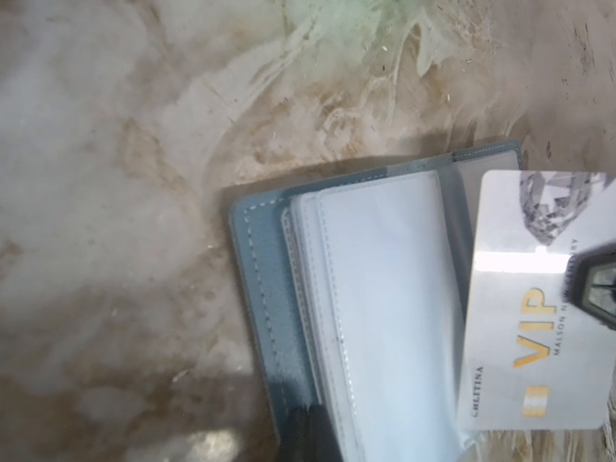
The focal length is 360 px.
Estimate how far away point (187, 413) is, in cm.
8.3
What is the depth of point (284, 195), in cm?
9.2
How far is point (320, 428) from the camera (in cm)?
8.5
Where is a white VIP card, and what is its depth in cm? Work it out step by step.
Position in the image: (540, 352)
Edges: (537, 428), (567, 172)
Size in pixels = √((567 - 537)² + (428 - 172)²) = 258 px
True size ≈ 8.1 cm
Depth = focal length × true size / size in pixels = 360 × 8.1 / 258 = 11.3 cm
